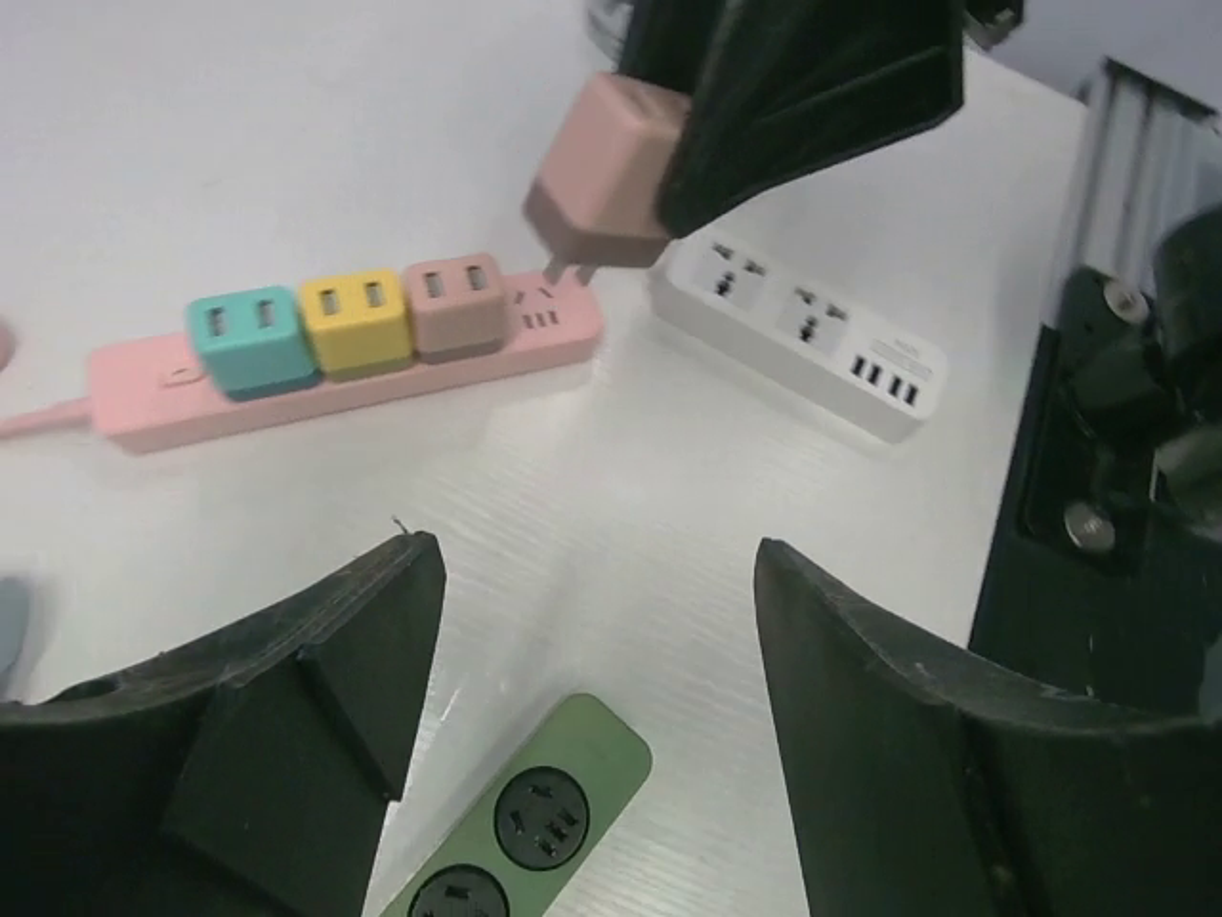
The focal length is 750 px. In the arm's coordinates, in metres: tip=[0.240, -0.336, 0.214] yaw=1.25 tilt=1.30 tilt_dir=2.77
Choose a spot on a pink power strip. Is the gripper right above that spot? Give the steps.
Pink power strip: pixel (155, 402)
Going straight down, the gripper lands at: (532, 675)
Gap right in the picture ≈ -0.169 m
Gap up in the picture ≈ 0.103 m
Picture right, in the arm's axes = (cos(yaw), sin(yaw)) = (cos(1.25), sin(1.25)) = (0.315, 0.949)
Picture up, in the arm's axes = (-sin(yaw), cos(yaw)) = (-0.949, 0.315)
Move = gap right × picture right + gap up × picture up = -0.169 × (0.315, 0.949) + 0.103 × (-0.949, 0.315) = (-0.151, -0.128) m
Goal = tip + move = (0.240, -0.336) + (-0.151, -0.128) = (0.089, -0.464) m
Length of the move = √((-0.151)² + (-0.128)²) = 0.198 m
Lined up (within 0.02 m)? 0.198 ≥ 0.02, so no
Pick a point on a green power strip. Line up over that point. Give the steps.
Green power strip: pixel (562, 791)
Going straight down, the gripper lands at: (532, 675)
Gap right in the picture ≈ 0.013 m
Gap up in the picture ≈ -0.047 m
Picture right, in the arm's axes = (cos(yaw), sin(yaw)) = (cos(1.25), sin(1.25)) = (0.315, 0.949)
Picture up, in the arm's axes = (-sin(yaw), cos(yaw)) = (-0.949, 0.315)
Move = gap right × picture right + gap up × picture up = 0.013 × (0.315, 0.949) + (-0.047) × (-0.949, 0.315) = (0.049, -0.002) m
Goal = tip + move = (0.240, -0.336) + (0.049, -0.002) = (0.289, -0.338) m
Length of the move = √(0.049² + (-0.002)²) = 0.049 m
Lined up before the move (within 0.02 m)? 0.049 ≥ 0.02, so no
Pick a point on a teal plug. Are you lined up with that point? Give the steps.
Teal plug: pixel (249, 335)
Going straight down, the gripper lands at: (532, 675)
Gap right in the picture ≈ -0.121 m
Gap up in the picture ≈ 0.114 m
Picture right, in the arm's axes = (cos(yaw), sin(yaw)) = (cos(1.25), sin(1.25)) = (0.315, 0.949)
Picture up, in the arm's axes = (-sin(yaw), cos(yaw)) = (-0.949, 0.315)
Move = gap right × picture right + gap up × picture up = -0.121 × (0.315, 0.949) + 0.114 × (-0.949, 0.315) = (-0.146, -0.079) m
Goal = tip + move = (0.240, -0.336) + (-0.146, -0.079) = (0.094, -0.415) m
Length of the move = √((-0.146)² + (-0.079)²) = 0.166 m
Lined up (within 0.02 m)? 0.166 ≥ 0.02, so no
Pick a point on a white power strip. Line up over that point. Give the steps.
White power strip: pixel (821, 344)
Going straight down, the gripper lands at: (532, 675)
Gap right in the picture ≈ 0.139 m
Gap up in the picture ≈ 0.166 m
Picture right, in the arm's axes = (cos(yaw), sin(yaw)) = (cos(1.25), sin(1.25)) = (0.315, 0.949)
Picture up, in the arm's axes = (-sin(yaw), cos(yaw)) = (-0.949, 0.315)
Move = gap right × picture right + gap up × picture up = 0.139 × (0.315, 0.949) + 0.166 × (-0.949, 0.315) = (-0.114, 0.184) m
Goal = tip + move = (0.240, -0.336) + (-0.114, 0.184) = (0.126, -0.152) m
Length of the move = √((-0.114)² + 0.184²) = 0.216 m
Lined up before the move (within 0.02 m)? 0.216 ≥ 0.02, so no
